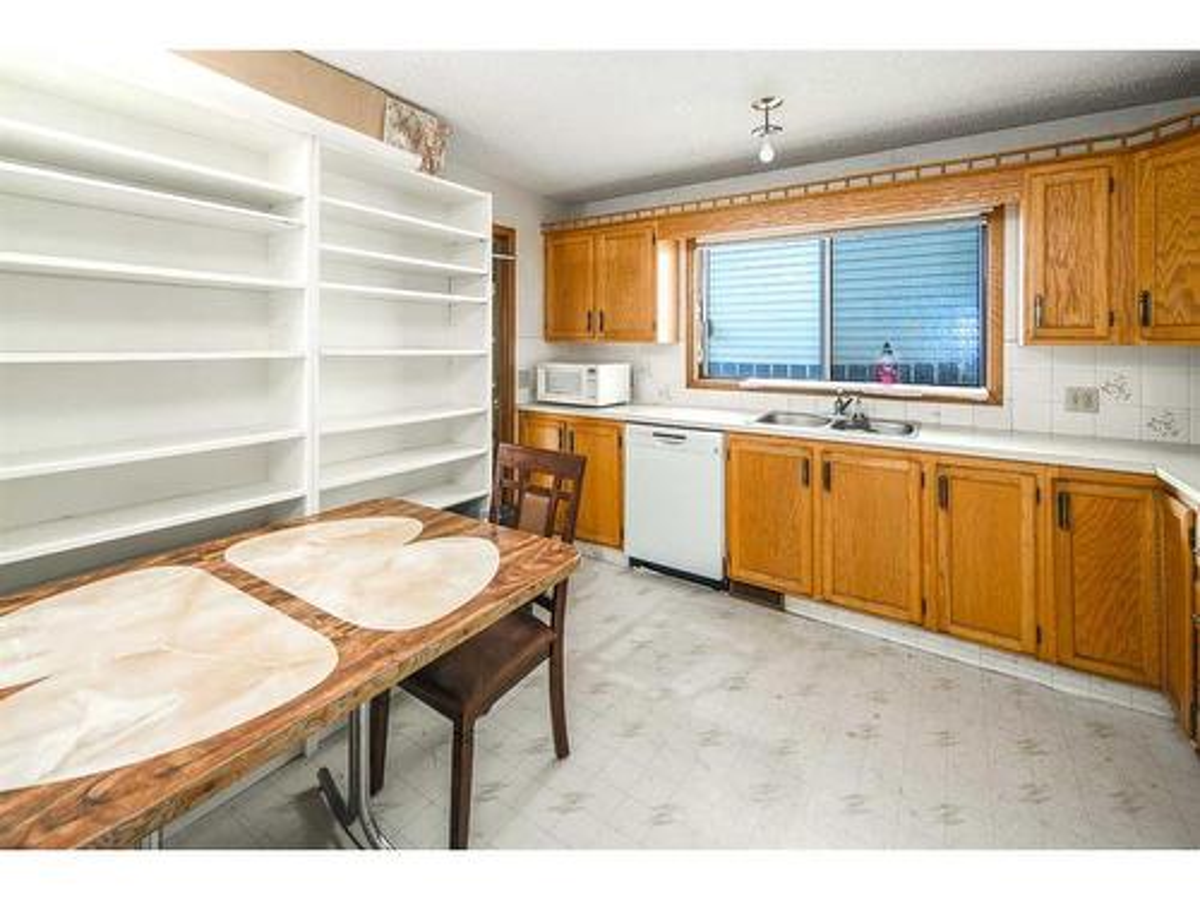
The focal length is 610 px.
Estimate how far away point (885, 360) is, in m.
3.383
